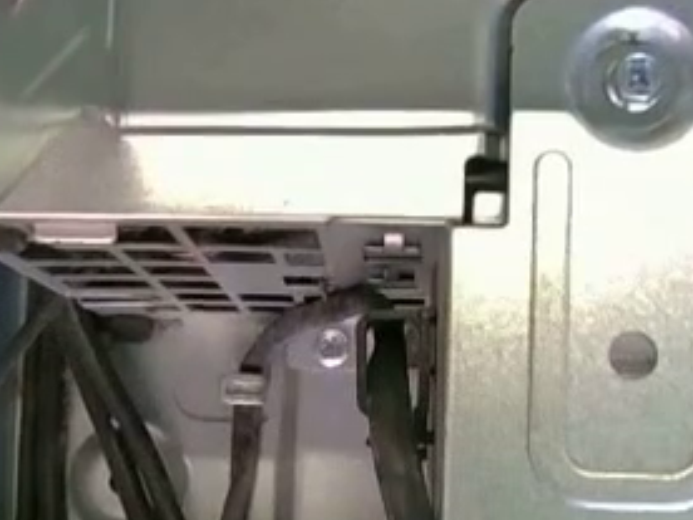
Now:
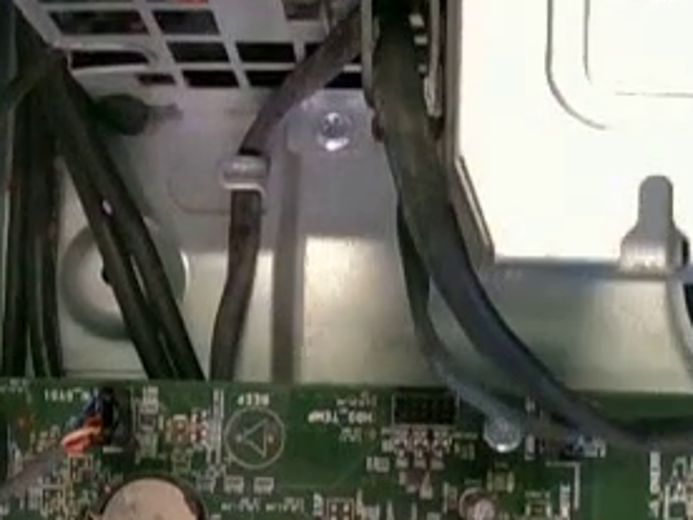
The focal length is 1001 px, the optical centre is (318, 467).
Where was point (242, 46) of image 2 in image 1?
[243, 295]
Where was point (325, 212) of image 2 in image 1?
[322, 420]
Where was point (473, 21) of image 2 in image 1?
[459, 400]
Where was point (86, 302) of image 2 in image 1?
[94, 506]
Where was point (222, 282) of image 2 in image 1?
[224, 490]
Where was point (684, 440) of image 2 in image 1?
out of view
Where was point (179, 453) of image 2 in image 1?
out of view
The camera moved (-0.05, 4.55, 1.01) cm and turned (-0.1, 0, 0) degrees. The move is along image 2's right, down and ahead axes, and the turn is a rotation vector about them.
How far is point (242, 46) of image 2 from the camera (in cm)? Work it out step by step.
Same point in image 1: (243, 295)
Lens distortion: small
With the camera's turn undone = (243, 295) rotated by (0.1, 0, 0) degrees = (243, 293)
Shift in y = 293 − 46 = 247 px
Pixels from centre = 293 − 467 = -174 px
Depth = (focal length × move down − pixels from centre × move ahead) ÷ shift = (1001 × 4.55 − (-174) × 1.01) ÷ 247 = (4554.55 − (-175.74)) ÷ 247 = 4730.29 ÷ 247 = 19.2 cm
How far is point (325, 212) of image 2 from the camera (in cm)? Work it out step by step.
Same point in image 1: (322, 420)
Lens distortion: small
With the camera's turn undone = (322, 420) rotated by (0.1, 0, 0) degrees = (322, 418)
Shift in y = 418 − 212 = 206 px
Pixels from centre = 418 − 467 = -49 px
Depth = (focal length × move down − pixels from centre × move ahead) ÷ shift = (1001 × 4.55 − (-49) × 1.01) ÷ 206 = (4554.55 − (-49.49)) ÷ 206 = 4604.04 ÷ 206 = 22.3 cm
